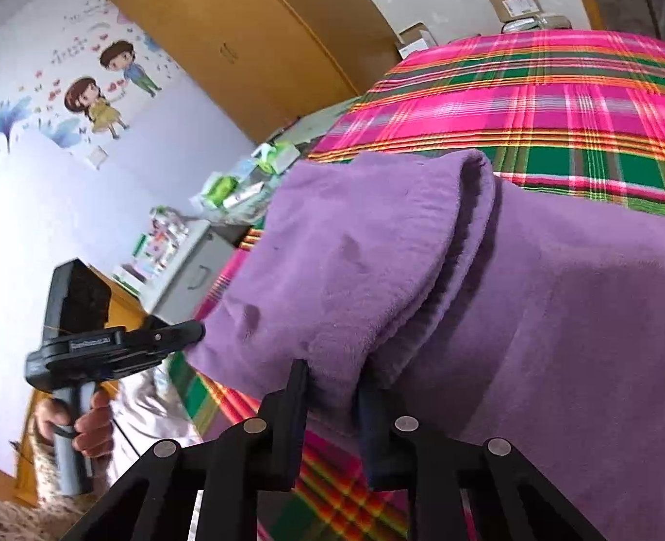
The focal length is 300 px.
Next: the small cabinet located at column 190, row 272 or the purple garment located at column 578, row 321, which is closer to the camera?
The purple garment

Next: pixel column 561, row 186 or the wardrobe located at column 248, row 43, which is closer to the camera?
Pixel column 561, row 186

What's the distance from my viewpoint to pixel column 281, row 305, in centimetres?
19.0cm

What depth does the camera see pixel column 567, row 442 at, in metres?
0.071m

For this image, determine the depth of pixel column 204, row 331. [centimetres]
23.3cm

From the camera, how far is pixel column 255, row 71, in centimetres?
106.8cm

